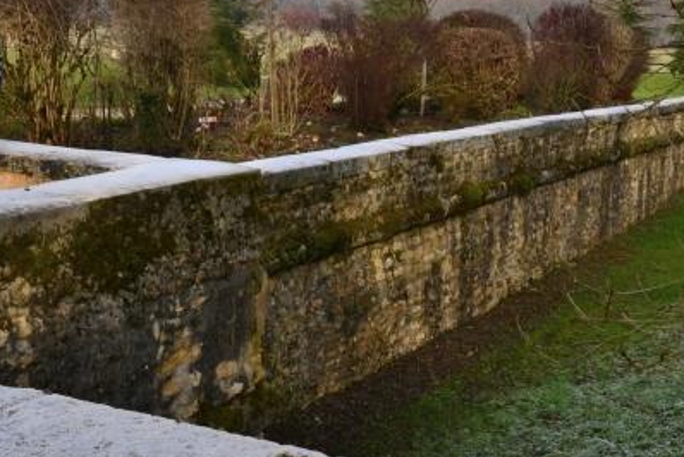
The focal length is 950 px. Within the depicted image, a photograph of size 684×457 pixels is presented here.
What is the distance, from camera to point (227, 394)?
16.4ft

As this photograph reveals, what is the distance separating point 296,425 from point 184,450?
138 inches

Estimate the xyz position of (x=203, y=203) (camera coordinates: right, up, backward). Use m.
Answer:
(-0.67, 0.12, -4.69)

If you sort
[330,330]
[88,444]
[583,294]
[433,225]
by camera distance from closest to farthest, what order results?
1. [88,444]
2. [330,330]
3. [433,225]
4. [583,294]

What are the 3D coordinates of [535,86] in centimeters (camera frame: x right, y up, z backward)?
(303, 221, -1492)

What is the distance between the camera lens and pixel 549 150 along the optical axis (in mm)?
8684

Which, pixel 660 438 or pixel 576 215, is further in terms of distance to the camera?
pixel 576 215

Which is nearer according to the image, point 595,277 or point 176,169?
point 176,169

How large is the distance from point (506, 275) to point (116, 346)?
4.57 meters

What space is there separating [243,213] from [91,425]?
2.80 m

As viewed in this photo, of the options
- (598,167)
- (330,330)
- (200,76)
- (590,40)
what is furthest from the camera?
(590,40)

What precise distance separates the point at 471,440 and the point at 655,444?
3.33 feet

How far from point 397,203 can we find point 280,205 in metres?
1.33

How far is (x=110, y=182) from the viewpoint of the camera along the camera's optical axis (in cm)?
450

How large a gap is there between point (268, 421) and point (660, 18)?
3.16 meters

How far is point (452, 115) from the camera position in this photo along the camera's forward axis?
1486 cm

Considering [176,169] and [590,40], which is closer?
[176,169]

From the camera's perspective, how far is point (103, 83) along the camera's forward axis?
1172 centimetres

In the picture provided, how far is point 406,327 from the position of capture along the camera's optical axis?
21.8ft

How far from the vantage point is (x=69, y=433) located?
2.16 meters

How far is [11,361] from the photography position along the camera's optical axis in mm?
3767

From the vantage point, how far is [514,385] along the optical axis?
20.4 ft

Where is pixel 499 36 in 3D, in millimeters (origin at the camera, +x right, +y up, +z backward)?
(2575, 3122, -15673)
